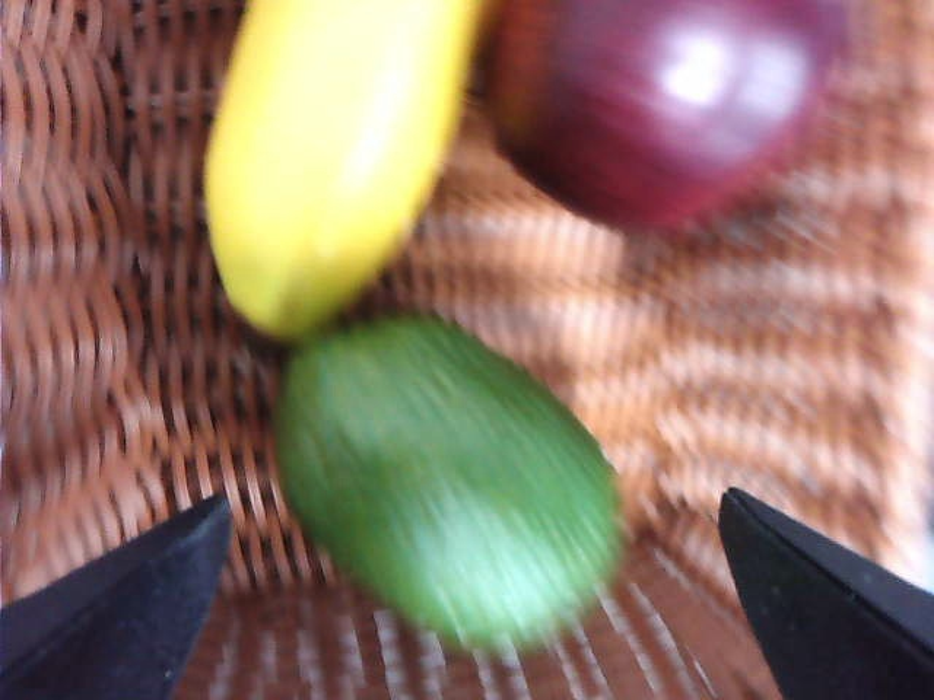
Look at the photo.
1. How long would a straight line from the dark reddish-purple fruit seen at column 664, row 95 to the wicker basket seen at column 728, row 336 be?
a. 8 centimeters
b. 5 centimeters
c. 2 centimeters
d. 3 centimeters
a.
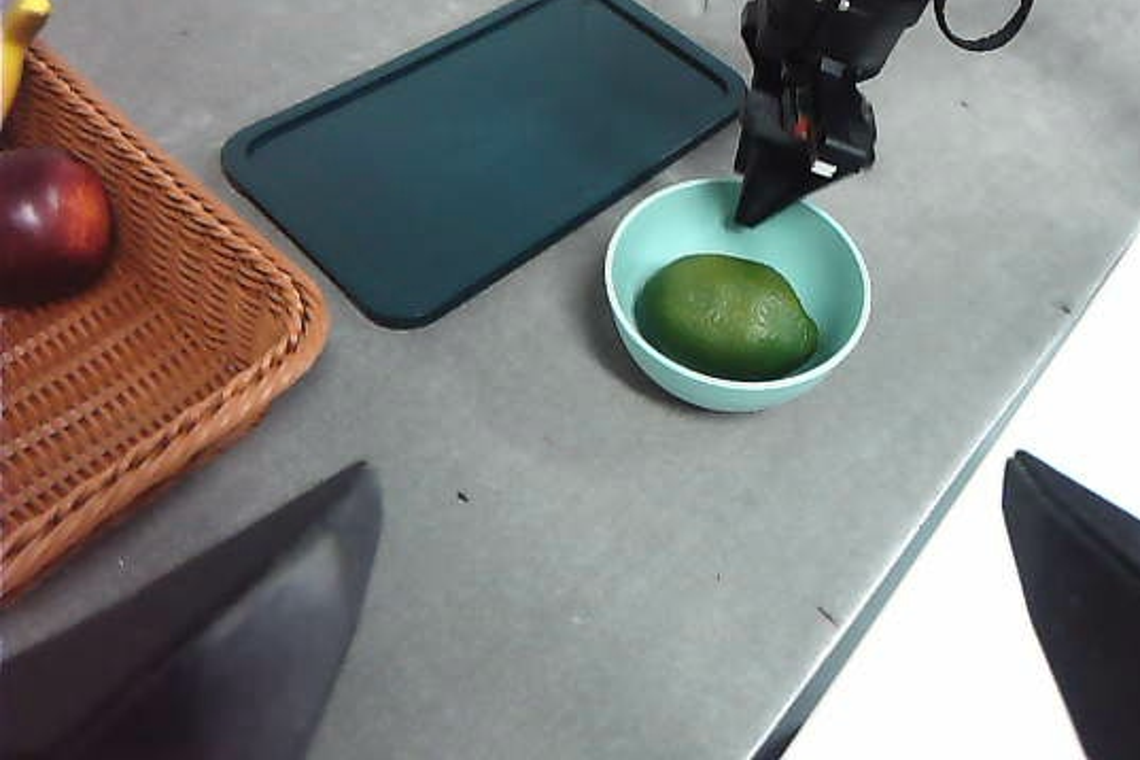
2. How long would a straight line from the bowl seen at column 833, row 347 to the avocado seen at column 727, row 317 be?
a. 5 centimeters
b. 3 centimeters
a.
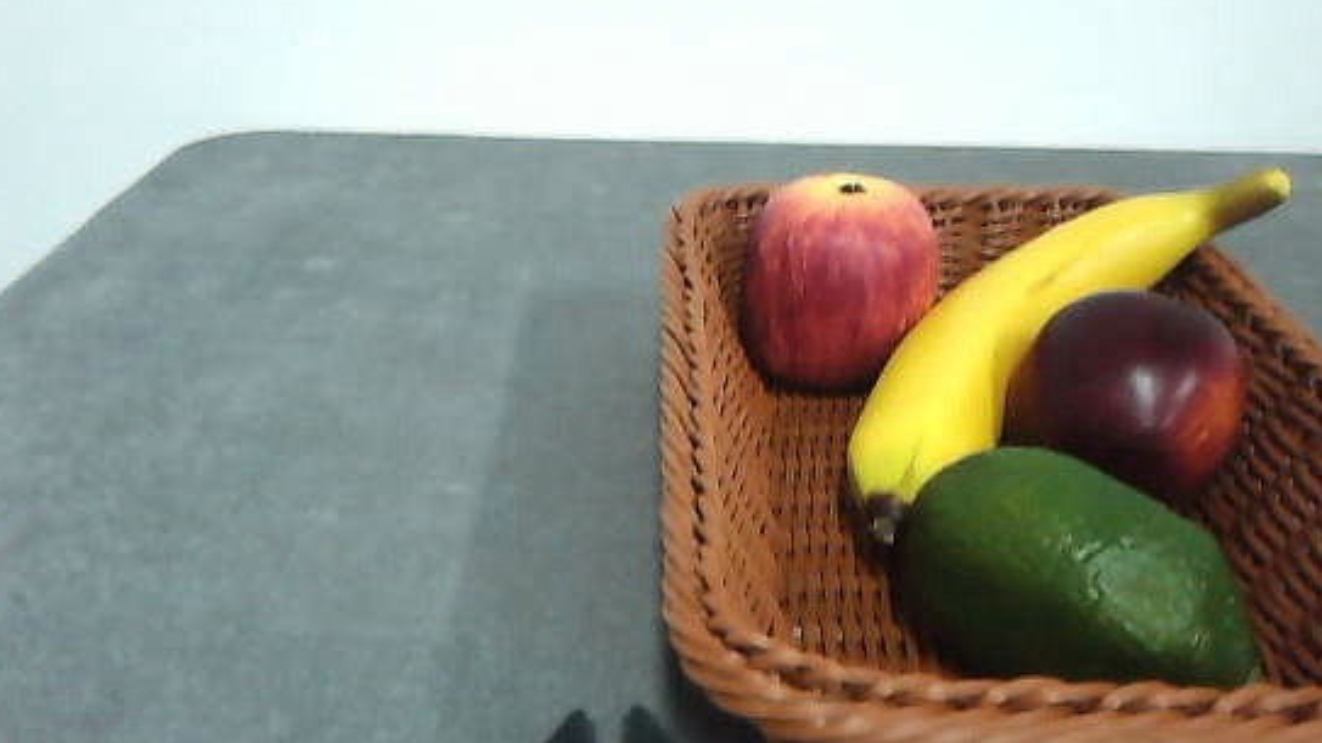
3. How long would a straight line from the banana seen at column 1006, row 330 to the red apple seen at column 836, row 278 be?
a. 2 centimeters
b. 6 centimeters
c. 4 centimeters
d. 1 centimeter
b.
